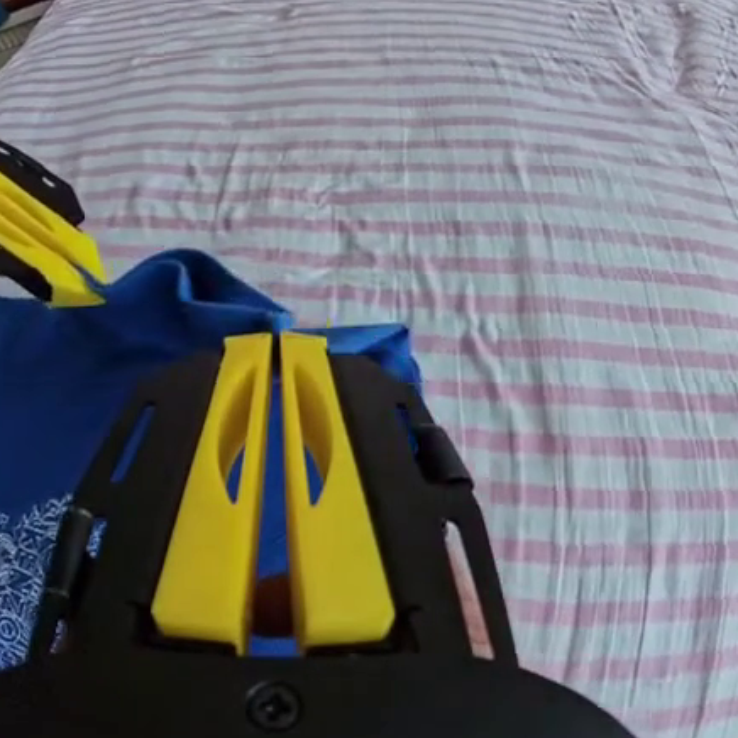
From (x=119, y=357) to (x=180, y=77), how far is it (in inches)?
20.24

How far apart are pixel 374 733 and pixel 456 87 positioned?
704 millimetres

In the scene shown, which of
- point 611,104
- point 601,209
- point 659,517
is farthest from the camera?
point 611,104

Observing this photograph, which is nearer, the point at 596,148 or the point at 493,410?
the point at 493,410

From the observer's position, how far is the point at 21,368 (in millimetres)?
411

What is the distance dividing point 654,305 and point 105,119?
2.580ft

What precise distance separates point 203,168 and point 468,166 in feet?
1.080

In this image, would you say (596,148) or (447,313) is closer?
(447,313)

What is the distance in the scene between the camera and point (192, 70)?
63.8 cm

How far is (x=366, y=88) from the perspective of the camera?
1.953 feet

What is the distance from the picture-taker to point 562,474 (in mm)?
379

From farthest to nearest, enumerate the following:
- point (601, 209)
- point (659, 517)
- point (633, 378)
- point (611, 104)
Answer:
1. point (611, 104)
2. point (601, 209)
3. point (633, 378)
4. point (659, 517)

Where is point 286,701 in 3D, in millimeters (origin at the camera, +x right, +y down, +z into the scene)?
(-8, 40, 49)

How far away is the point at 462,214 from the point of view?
500mm

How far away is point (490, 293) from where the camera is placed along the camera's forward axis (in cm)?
46.0

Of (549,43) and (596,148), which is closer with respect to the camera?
(596,148)

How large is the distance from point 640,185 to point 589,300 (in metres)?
0.197

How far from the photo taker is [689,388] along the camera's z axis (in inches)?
16.00

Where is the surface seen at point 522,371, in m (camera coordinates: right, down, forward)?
(0.140, 0.003, 0.425)

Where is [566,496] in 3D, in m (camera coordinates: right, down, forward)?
(0.163, 0.104, 0.371)

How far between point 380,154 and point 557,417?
0.363m

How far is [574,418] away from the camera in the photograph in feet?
1.308

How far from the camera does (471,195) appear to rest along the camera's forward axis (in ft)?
1.665
